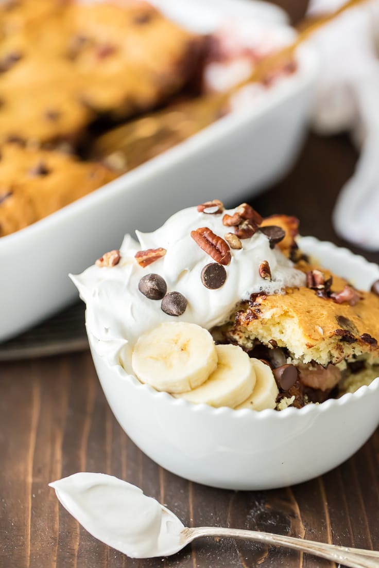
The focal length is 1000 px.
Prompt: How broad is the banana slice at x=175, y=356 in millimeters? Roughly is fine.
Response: 31 mm

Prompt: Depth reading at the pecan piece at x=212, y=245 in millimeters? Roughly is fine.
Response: 384 mm

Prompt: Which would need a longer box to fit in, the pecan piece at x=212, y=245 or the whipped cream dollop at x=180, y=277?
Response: the whipped cream dollop

